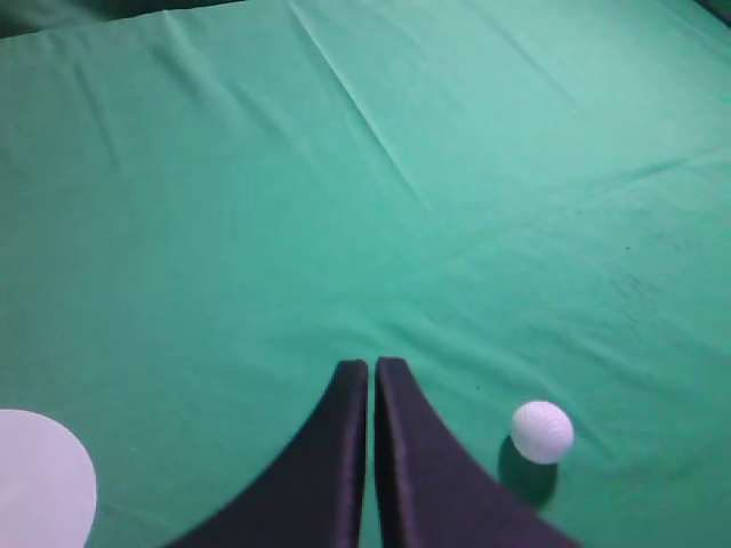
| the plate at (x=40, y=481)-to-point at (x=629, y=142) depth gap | 25.2 centimeters |
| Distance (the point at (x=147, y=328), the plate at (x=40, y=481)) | 10.9 centimeters |
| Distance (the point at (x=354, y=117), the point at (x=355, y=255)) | 15.7 centimeters |
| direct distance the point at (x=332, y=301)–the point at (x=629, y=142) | 36.5 centimeters |
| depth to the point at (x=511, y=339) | 43.3 centimeters |
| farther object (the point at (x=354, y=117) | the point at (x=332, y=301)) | the point at (x=354, y=117) |
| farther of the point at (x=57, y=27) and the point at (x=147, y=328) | the point at (x=57, y=27) |
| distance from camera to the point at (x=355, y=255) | 45.3 centimeters |
